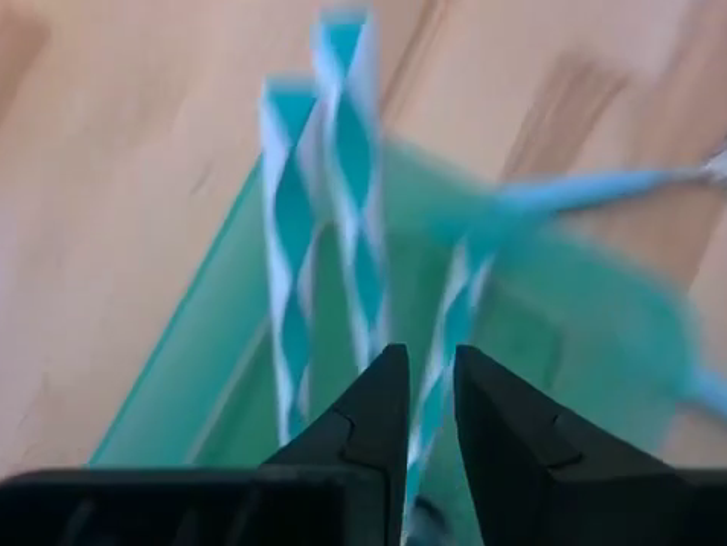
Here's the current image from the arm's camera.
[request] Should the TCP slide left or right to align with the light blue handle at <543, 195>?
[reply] Right
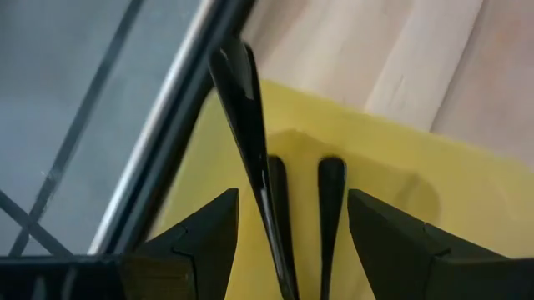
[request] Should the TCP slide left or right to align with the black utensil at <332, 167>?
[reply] Right
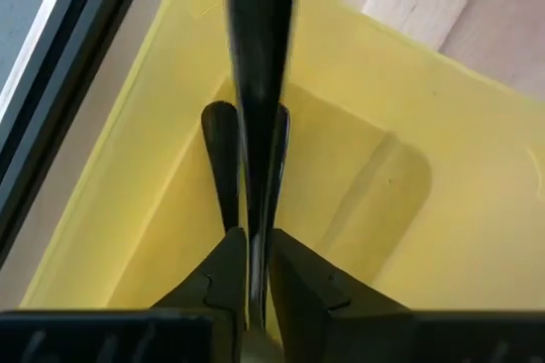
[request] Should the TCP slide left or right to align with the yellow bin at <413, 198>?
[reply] Right
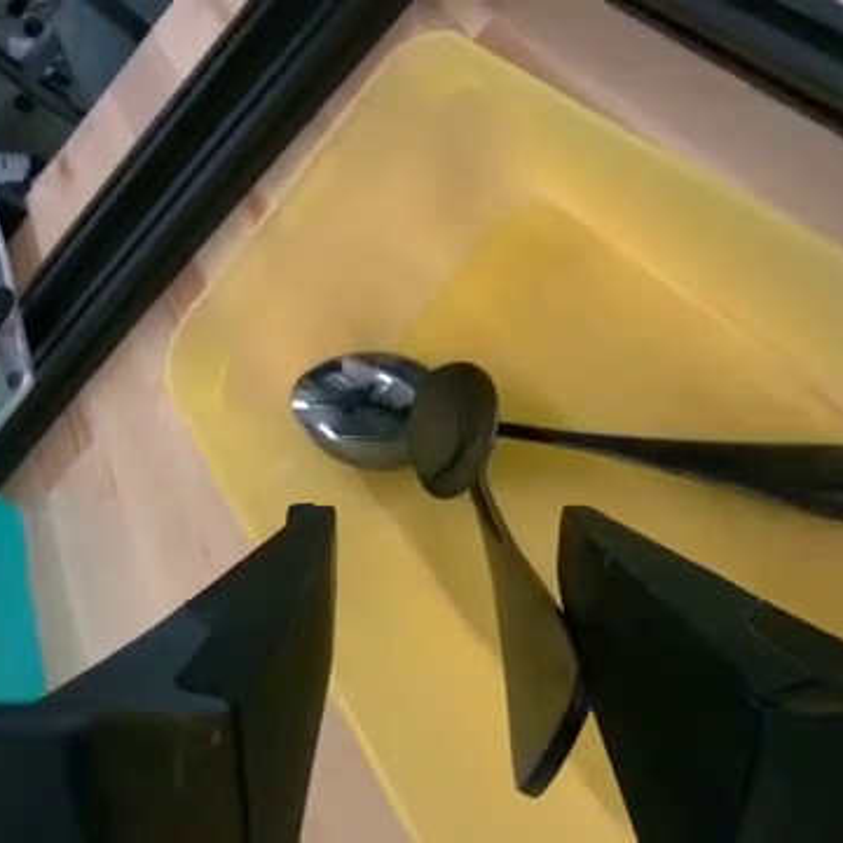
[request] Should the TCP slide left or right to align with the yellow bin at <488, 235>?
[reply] Right
